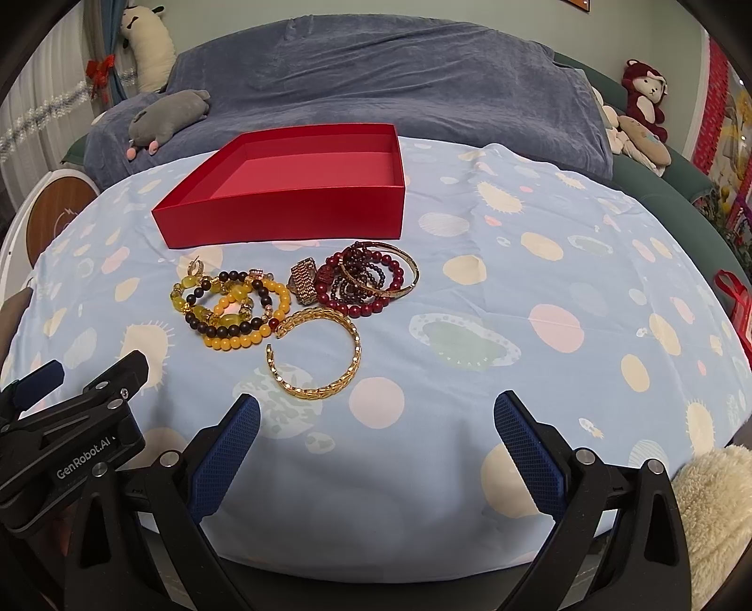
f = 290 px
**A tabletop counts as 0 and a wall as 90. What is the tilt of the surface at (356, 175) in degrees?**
approx. 1 deg

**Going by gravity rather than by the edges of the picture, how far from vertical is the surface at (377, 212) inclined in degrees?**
approx. 1 deg

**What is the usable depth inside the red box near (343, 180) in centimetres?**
approx. 4.7 cm

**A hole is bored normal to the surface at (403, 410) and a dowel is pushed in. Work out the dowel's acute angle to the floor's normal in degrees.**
approx. 0 deg

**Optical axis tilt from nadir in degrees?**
approx. 42 deg

